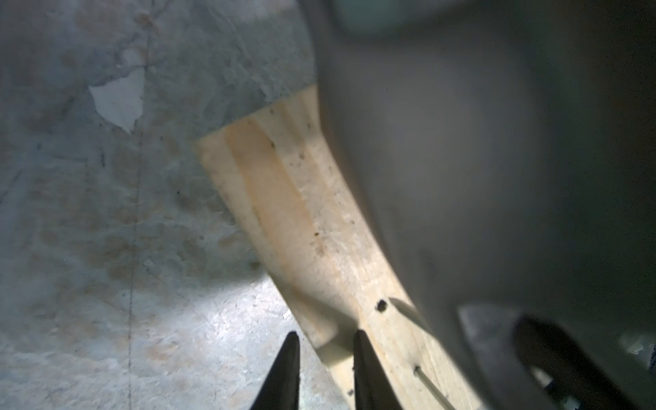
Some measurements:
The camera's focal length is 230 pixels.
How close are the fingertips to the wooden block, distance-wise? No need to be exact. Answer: 68 mm
